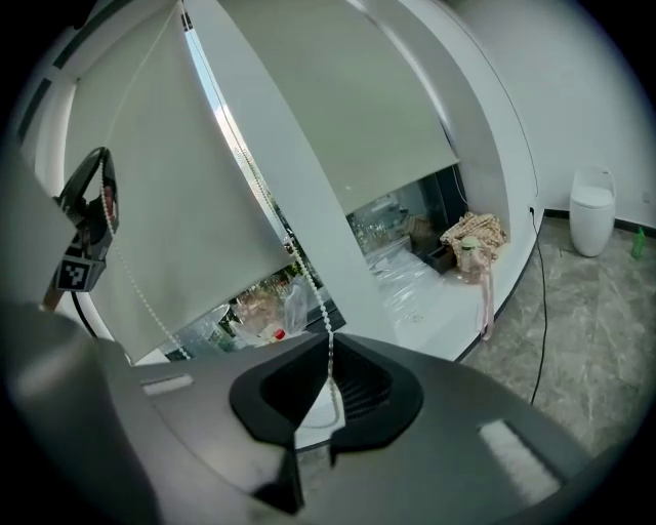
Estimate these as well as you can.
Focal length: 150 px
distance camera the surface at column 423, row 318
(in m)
0.492 m

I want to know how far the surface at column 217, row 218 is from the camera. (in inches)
12.7 in

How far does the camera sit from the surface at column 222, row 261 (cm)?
34.6 cm

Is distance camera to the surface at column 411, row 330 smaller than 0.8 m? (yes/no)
yes

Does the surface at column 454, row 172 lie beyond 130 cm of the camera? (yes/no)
no

